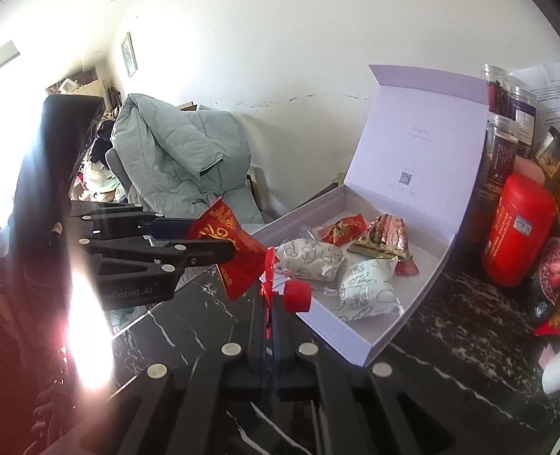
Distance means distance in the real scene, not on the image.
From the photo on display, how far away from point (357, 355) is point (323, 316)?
2.19 inches

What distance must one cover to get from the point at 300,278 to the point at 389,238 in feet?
0.46

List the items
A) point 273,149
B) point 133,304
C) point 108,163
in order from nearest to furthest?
point 133,304, point 108,163, point 273,149

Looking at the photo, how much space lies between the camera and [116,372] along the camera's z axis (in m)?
0.22

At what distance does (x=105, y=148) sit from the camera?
5.276 feet

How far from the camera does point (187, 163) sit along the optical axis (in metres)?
0.72

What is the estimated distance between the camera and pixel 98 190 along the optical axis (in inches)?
64.51

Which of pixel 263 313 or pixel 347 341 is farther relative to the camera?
pixel 347 341

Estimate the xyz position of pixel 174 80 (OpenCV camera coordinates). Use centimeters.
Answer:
(-58.3, -84.4, 107.2)

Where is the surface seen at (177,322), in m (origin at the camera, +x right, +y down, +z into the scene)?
(-0.142, 0.133, 0.293)

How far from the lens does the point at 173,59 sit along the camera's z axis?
96.6 cm

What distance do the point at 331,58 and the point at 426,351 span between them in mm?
648

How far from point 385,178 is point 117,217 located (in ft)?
1.24

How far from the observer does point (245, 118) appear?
858 mm

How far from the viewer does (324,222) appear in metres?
0.43

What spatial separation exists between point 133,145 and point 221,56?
19.21 inches

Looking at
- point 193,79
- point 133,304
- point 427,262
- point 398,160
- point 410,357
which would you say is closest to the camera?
point 133,304

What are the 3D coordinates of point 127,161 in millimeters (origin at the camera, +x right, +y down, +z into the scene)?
(-489, -221, 639)

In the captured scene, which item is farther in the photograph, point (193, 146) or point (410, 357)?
point (193, 146)

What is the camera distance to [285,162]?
83.3 cm

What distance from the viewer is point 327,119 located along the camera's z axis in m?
0.62

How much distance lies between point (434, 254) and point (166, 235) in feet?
1.22

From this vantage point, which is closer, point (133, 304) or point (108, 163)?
point (133, 304)
